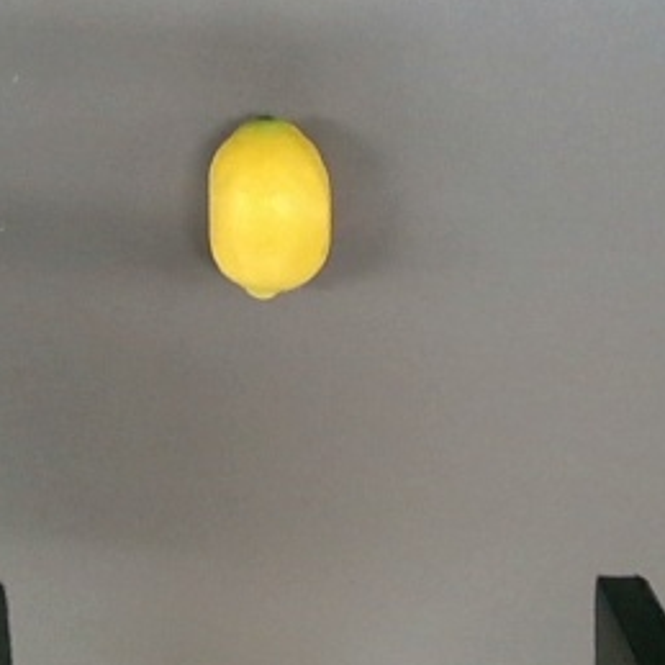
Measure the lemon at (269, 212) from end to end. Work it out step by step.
True span ≈ 8.8 cm
Endpoints: (269, 119), (269, 296)
Apparent span = 296 − 119 = 177 px
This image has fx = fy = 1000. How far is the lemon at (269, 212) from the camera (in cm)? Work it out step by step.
Depth = focal length × true span / apparent span = 1000 × 8.8 / 177 = 49.7 cm
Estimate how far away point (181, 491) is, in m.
0.584
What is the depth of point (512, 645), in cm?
60.6
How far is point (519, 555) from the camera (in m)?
0.588
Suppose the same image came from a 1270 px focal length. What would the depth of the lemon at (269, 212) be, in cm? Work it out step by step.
Depth = focal length × true span / apparent span = 1270 × 8.8 / 177 = 63.1 cm
